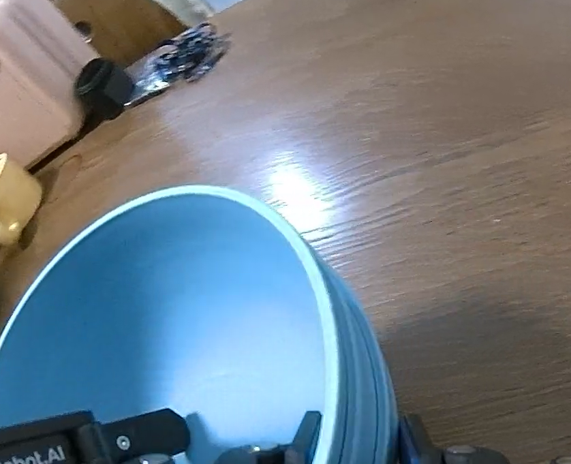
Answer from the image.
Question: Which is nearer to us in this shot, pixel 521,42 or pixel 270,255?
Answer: pixel 270,255

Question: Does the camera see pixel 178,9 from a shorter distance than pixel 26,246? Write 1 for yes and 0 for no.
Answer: 0

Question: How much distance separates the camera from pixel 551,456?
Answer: roughly 18.7 cm

